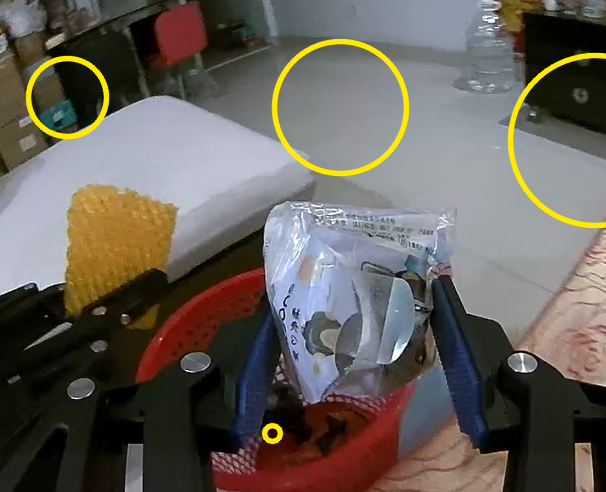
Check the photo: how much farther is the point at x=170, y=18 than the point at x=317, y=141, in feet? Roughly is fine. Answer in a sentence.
Relative to the camera, the point at x=170, y=18 is deeper than the point at x=317, y=141 by 1 ft.
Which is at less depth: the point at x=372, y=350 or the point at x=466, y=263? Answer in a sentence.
In the depth comparison of the point at x=372, y=350 and the point at x=466, y=263, the closer one is the point at x=372, y=350.
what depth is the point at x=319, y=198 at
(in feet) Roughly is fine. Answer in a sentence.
The depth at the point at x=319, y=198 is 4 ft.
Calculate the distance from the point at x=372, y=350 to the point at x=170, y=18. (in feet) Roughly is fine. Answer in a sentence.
Between the point at x=372, y=350 and the point at x=170, y=18, the distance is 8 ft.
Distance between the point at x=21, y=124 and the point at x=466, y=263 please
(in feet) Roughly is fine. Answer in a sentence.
In the real scene, the point at x=21, y=124 and the point at x=466, y=263 are separated by 8 ft, point to point.
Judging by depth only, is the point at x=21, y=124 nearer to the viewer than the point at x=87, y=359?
no
